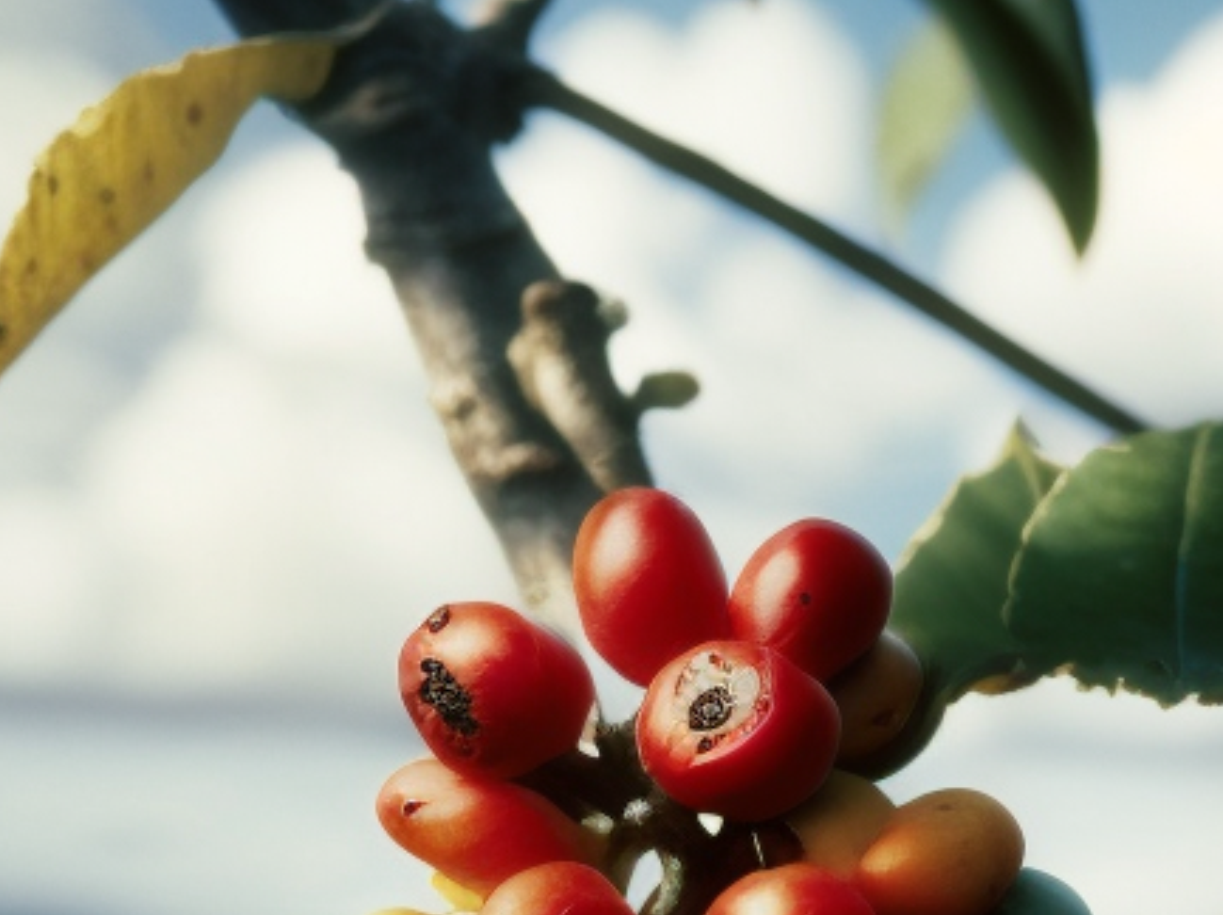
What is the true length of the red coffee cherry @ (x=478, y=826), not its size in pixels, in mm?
16 millimeters
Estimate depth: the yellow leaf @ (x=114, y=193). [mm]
161 millimeters
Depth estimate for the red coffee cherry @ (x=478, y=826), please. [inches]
6.2 inches
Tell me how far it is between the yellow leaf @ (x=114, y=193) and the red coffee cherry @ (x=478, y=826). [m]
0.053 meters
